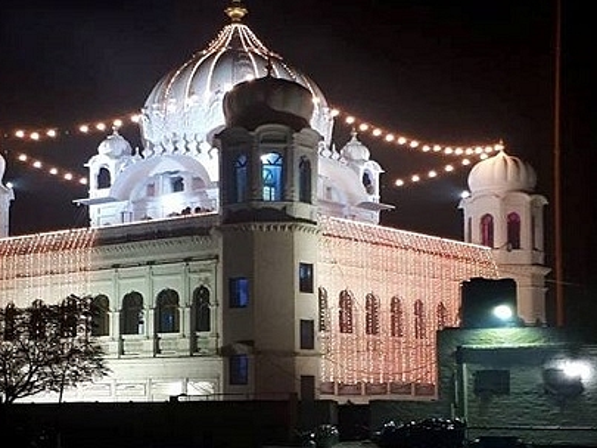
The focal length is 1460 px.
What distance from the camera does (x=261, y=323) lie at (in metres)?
45.0

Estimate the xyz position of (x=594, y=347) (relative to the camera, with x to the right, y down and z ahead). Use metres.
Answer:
(6.76, 2.81, 33.55)

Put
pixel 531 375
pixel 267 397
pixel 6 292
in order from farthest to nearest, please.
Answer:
1. pixel 6 292
2. pixel 267 397
3. pixel 531 375

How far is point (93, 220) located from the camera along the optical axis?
57058mm

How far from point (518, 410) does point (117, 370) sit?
59.5ft

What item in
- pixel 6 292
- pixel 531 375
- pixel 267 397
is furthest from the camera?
pixel 6 292

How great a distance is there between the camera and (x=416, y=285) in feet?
172

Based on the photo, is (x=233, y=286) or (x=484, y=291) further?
(x=233, y=286)

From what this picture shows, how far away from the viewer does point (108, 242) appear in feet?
164

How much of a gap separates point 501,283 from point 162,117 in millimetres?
22063

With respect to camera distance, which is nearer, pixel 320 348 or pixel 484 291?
pixel 484 291

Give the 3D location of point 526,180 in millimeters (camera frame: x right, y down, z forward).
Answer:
(8967, -1708, 57607)

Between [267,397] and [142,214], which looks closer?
[267,397]

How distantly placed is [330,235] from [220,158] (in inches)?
175

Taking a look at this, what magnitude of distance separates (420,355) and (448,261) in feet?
12.8

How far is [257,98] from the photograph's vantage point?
1864 inches

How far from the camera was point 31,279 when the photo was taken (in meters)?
52.0

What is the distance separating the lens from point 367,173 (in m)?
59.1

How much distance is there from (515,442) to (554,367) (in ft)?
13.2

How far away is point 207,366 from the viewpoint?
46.6 metres

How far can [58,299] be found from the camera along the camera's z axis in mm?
51096

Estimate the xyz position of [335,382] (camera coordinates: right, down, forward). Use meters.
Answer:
(1.19, 5.13, 47.55)

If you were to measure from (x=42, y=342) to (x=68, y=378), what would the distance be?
1.45 meters
